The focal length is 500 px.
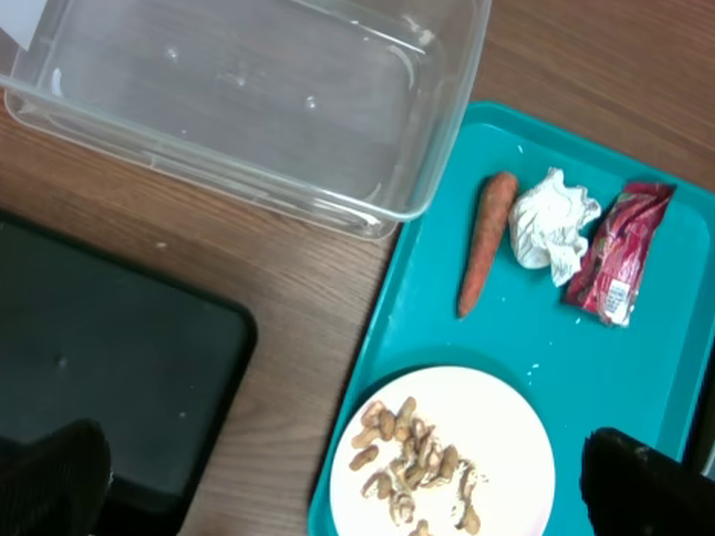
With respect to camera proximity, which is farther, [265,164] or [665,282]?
[665,282]

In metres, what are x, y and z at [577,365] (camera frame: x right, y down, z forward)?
(0.196, 0.086, 0.444)

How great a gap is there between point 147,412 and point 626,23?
0.551 m

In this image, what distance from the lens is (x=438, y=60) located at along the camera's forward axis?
41.9 centimetres

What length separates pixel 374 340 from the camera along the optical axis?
411mm

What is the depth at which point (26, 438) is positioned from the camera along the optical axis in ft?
1.200

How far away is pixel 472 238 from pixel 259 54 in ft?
0.770

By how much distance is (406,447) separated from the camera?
0.407 meters

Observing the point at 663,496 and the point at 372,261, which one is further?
the point at 372,261

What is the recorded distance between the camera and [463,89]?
332 mm

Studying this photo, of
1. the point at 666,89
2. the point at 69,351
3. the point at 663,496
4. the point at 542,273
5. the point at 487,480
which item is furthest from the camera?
the point at 666,89

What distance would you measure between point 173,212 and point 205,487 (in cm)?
22.0

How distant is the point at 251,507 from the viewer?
1.291 ft

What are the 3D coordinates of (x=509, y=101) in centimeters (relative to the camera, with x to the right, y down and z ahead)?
(13.6, -15.0, 45.1)

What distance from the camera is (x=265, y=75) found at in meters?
0.410

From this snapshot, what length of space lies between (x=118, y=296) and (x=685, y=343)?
498 mm

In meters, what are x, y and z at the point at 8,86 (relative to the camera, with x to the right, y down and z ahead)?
(-0.207, -0.108, 0.289)

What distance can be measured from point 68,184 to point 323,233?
0.669ft

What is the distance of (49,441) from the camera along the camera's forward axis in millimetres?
78

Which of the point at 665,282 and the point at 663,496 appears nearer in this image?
the point at 663,496

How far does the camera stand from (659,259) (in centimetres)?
46.4

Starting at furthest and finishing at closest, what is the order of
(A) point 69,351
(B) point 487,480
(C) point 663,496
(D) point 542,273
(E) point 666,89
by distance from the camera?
(E) point 666,89
(D) point 542,273
(B) point 487,480
(A) point 69,351
(C) point 663,496

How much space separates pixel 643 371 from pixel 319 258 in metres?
0.313
